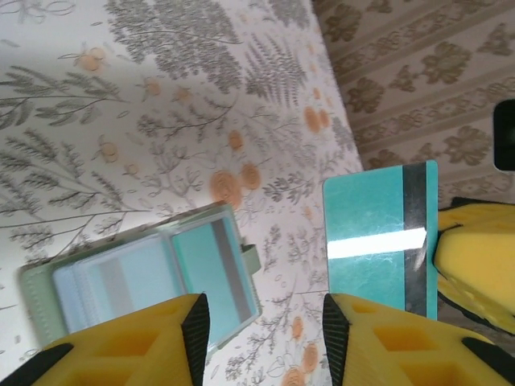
- Own-frame vertical gripper shift toward the teal credit card seen at [381, 211]: up
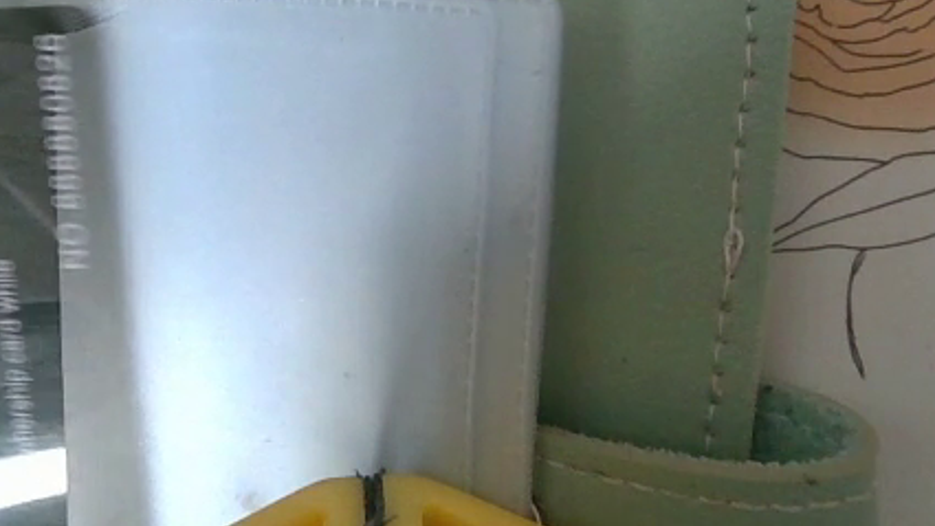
- Own-frame vertical gripper shift toward the sage-green bifold holder seen at [731, 483]: up
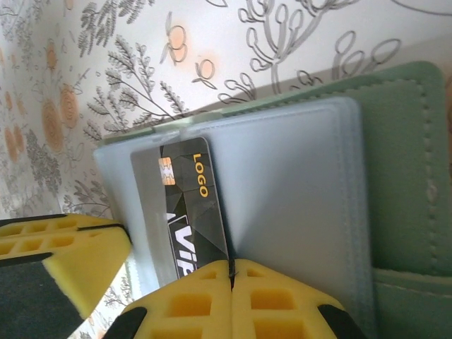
- Own-frame vertical gripper shift toward the thin credit card: up
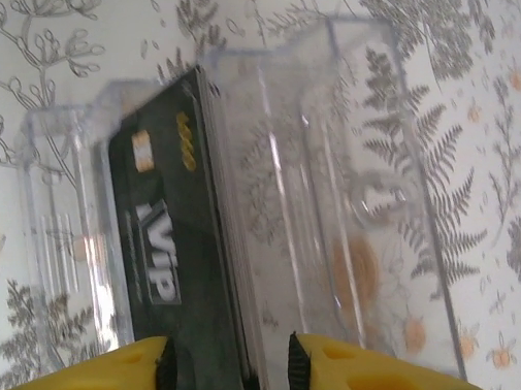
- Own-frame vertical gripper shift toward the thin credit card seen at [169, 229]: up
